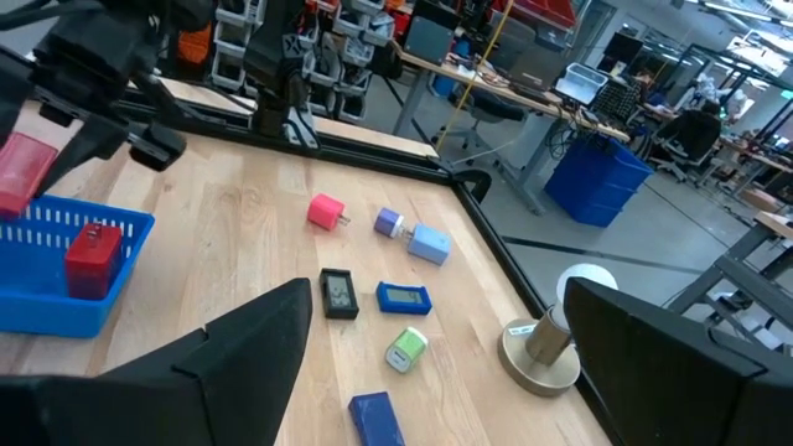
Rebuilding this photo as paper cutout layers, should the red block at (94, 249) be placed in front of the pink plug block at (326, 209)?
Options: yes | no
yes
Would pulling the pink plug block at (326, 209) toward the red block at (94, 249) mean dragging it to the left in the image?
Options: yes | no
yes
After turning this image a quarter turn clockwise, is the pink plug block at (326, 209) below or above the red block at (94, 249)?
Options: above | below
below
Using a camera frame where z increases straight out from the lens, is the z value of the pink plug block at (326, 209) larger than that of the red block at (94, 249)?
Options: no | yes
yes
